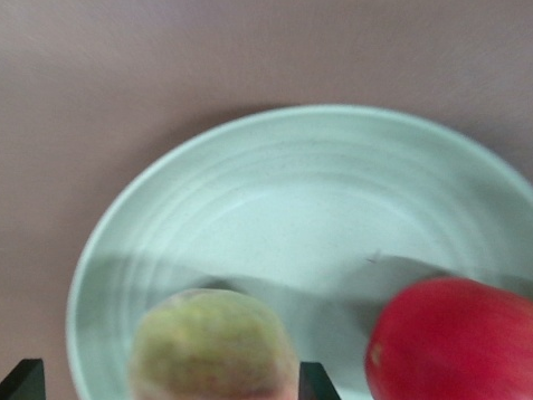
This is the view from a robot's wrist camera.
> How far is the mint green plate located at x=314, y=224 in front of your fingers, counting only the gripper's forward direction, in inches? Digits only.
1.8
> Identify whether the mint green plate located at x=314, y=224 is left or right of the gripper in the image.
right
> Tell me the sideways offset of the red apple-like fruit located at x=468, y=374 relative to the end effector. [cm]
10.6 to the right
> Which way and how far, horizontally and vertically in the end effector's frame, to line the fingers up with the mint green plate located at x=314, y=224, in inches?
2.5 to the right, then 2.0 up
